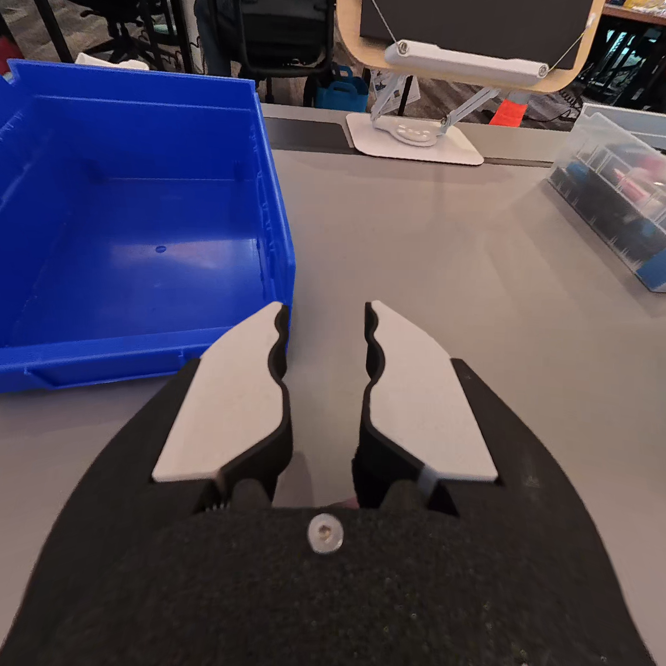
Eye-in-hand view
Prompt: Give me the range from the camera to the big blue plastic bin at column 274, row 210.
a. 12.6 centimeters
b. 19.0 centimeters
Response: b. 19.0 centimeters

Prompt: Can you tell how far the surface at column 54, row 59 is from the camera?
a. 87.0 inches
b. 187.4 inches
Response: a. 87.0 inches

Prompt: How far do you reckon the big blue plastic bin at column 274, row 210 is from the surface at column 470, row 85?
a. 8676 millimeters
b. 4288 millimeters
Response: b. 4288 millimeters

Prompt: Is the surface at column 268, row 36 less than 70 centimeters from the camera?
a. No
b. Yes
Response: a. No

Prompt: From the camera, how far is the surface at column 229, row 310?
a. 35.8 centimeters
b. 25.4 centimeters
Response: b. 25.4 centimeters

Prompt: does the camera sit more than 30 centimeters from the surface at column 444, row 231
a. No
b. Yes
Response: b. Yes

